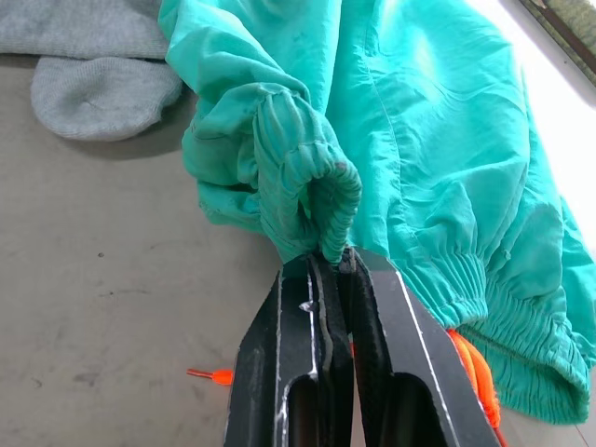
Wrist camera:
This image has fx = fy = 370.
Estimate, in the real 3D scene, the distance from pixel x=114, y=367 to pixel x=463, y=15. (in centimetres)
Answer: Straight line: 26.6 centimeters.
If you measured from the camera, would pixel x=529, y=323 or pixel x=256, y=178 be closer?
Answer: Pretty sure it's pixel x=256, y=178.
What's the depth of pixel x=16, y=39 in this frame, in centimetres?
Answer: The camera is 17.8 centimeters from pixel x=16, y=39.
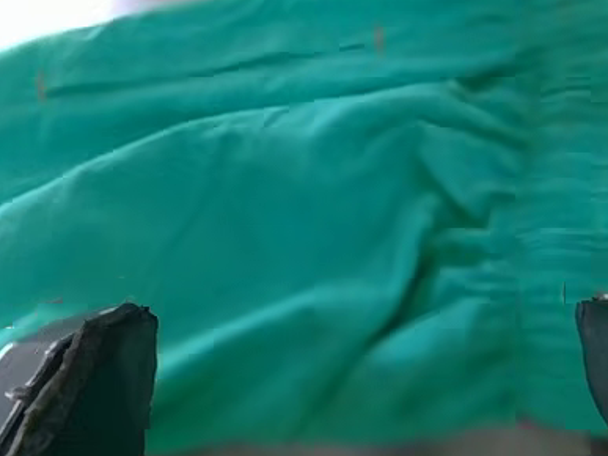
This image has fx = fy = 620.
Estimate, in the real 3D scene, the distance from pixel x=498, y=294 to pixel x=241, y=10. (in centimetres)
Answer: Straight line: 14.1 centimeters.
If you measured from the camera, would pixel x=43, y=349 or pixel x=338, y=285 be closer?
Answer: Pretty sure it's pixel x=43, y=349.
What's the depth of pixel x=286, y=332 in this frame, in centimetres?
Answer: The camera is 13.1 centimeters from pixel x=286, y=332.
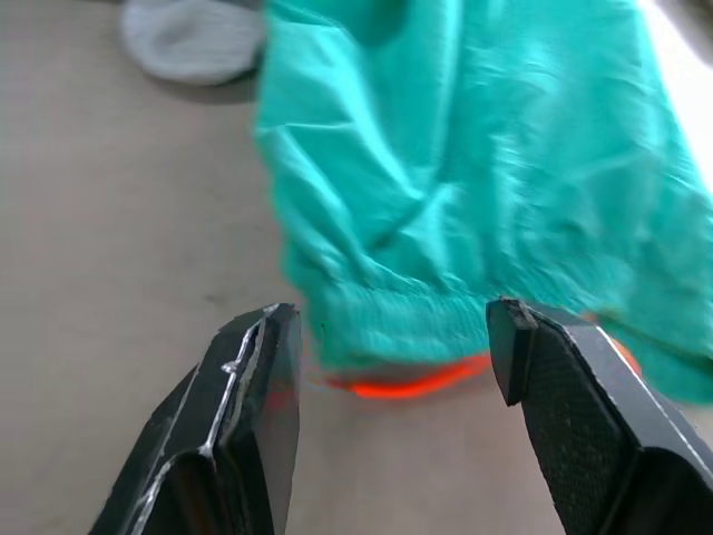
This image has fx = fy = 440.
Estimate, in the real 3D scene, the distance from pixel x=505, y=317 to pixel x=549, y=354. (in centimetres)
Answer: Straight line: 1.6 centimeters.
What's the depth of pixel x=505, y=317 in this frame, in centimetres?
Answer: The camera is 9.2 centimeters from pixel x=505, y=317.
